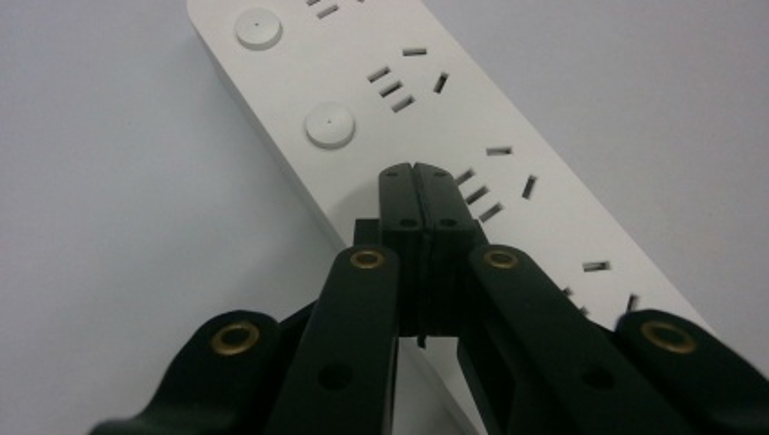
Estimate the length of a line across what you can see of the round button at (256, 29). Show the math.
Physical size: about 1.5 cm
Edge pixels: (236, 29), (282, 29)
Size in pixels = 282 - 236 = 46 px
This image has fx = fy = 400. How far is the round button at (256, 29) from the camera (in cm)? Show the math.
Distance = focal length * physical size / size in pixels = 400 * 1.5 / 46 = 13.0 cm
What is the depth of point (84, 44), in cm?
16.2
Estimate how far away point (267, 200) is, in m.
0.144
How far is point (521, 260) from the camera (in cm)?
7.6
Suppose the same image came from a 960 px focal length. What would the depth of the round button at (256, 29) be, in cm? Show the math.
Distance = focal length * physical size / size in pixels = 960 * 1.5 / 46 = 31.3 cm
